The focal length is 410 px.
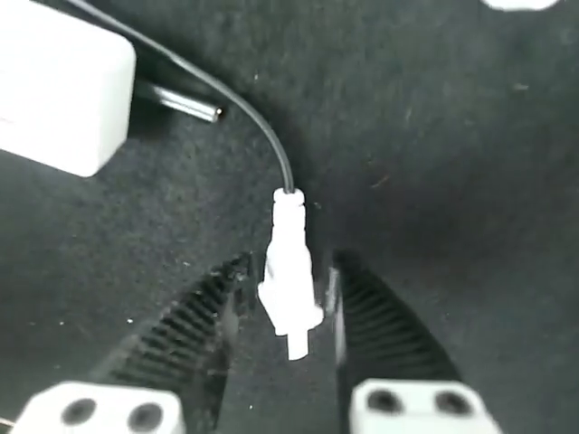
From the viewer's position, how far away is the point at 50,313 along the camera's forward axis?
0.494ft

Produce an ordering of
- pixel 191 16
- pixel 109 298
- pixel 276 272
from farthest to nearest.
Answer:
pixel 109 298 → pixel 276 272 → pixel 191 16

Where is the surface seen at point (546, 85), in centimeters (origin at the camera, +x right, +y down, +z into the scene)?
(6.8, -3.2, 10.7)

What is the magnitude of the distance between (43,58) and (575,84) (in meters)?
0.13

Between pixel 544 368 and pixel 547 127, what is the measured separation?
0.318 feet

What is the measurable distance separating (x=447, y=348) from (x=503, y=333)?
0.02 meters

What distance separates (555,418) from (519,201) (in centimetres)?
10.9

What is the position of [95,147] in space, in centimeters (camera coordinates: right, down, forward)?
(-4.4, -1.5, 9.6)

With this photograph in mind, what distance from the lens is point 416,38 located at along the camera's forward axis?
0.336 ft

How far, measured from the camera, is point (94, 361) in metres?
0.16

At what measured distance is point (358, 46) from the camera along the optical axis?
0.341ft

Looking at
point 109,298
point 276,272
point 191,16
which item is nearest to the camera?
point 191,16

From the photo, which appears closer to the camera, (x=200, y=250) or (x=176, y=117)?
(x=176, y=117)

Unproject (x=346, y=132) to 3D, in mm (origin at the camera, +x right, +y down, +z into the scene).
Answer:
(17, -22, 115)

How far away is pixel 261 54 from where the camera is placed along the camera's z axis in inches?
4.16

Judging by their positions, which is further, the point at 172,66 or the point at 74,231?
the point at 74,231

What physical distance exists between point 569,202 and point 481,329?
53mm

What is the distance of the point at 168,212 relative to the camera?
129 millimetres

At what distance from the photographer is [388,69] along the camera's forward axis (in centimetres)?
10.6

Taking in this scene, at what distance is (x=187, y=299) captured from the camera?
0.350 ft

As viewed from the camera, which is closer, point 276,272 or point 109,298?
point 276,272

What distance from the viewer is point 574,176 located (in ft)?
0.39

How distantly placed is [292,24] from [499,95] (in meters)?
0.06
